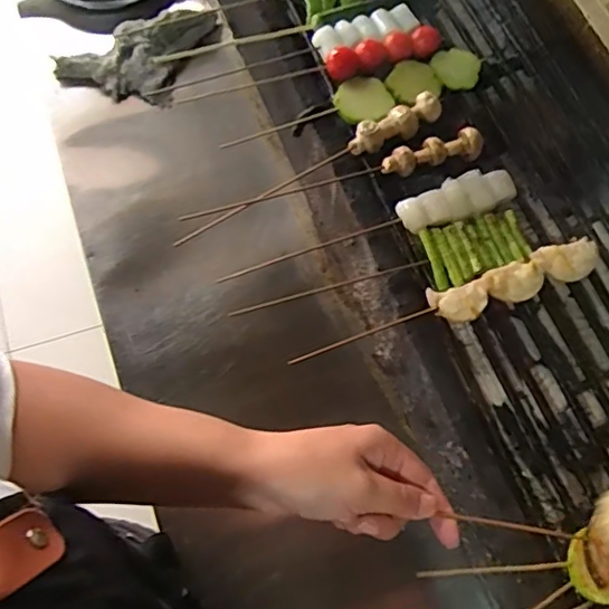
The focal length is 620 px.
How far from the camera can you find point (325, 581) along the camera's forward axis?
1.721ft

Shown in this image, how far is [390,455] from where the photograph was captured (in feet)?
1.239

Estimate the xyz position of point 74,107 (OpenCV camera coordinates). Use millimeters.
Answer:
(-262, -224, 707)

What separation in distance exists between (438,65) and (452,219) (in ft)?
0.499

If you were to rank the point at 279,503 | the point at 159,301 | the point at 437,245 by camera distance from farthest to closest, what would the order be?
the point at 159,301 > the point at 437,245 > the point at 279,503

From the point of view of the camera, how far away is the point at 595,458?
46.3cm

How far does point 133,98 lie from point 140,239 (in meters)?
0.192

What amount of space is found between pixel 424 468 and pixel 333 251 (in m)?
0.275

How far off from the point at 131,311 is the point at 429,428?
0.984 feet

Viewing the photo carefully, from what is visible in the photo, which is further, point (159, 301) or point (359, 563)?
point (159, 301)

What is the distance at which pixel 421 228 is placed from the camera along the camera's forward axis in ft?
1.545

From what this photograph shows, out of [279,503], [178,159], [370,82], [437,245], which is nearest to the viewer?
[279,503]

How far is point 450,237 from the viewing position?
469 mm

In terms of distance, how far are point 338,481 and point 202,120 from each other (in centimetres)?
46.5

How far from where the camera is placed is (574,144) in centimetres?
55.3

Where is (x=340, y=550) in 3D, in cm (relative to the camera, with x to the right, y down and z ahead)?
(3.1, 21.1, 53.3)

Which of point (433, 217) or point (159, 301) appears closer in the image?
point (433, 217)

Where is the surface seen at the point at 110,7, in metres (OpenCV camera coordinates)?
(-0.232, -0.354, 0.742)

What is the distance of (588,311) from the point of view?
1.702 ft

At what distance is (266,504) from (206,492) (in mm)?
38

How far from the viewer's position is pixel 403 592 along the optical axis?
1.699ft

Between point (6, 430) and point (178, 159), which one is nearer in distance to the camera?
point (6, 430)

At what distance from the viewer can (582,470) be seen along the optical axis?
1.522ft
